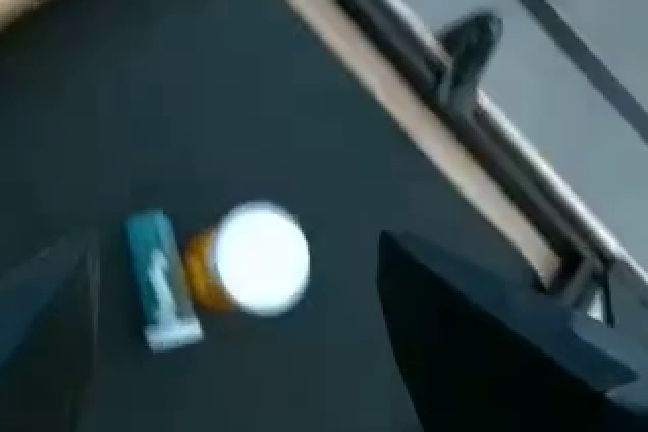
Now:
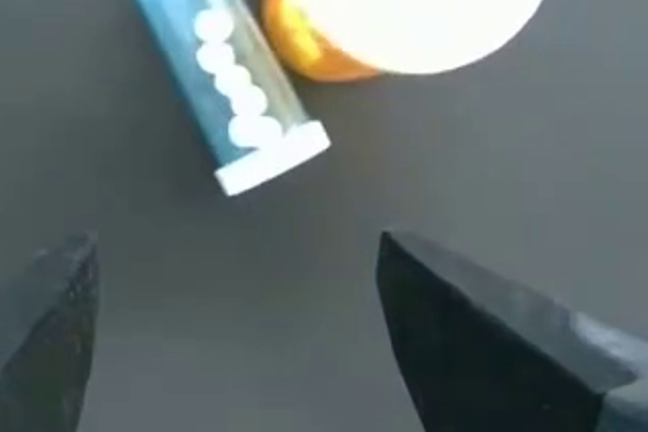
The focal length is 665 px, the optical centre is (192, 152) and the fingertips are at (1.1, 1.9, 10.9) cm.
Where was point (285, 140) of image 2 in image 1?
[186, 328]
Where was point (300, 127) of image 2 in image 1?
[190, 324]
